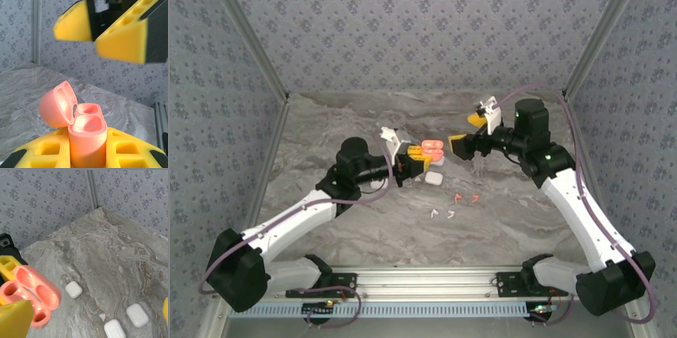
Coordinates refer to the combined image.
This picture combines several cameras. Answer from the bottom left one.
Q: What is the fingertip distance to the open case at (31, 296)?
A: 8.2 cm
